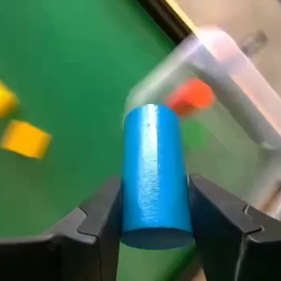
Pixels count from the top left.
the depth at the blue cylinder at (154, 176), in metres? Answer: 0.094 metres
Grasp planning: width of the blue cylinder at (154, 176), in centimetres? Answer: 2.6 centimetres
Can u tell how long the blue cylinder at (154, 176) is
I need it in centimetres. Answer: 6.0 centimetres
